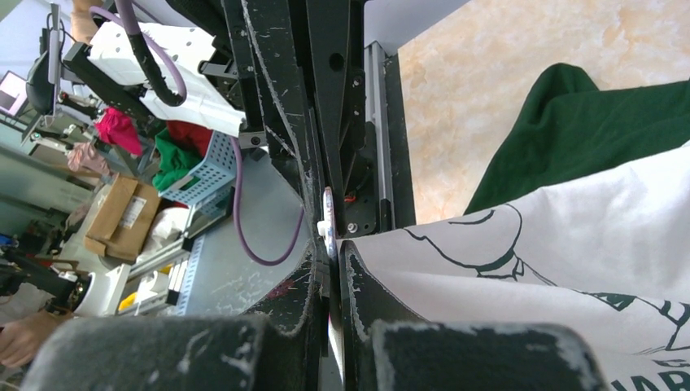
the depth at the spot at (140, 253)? 51.1 inches
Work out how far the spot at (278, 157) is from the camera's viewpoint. 8.2 inches
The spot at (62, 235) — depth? 193.2 inches
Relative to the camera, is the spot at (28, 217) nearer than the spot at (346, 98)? No
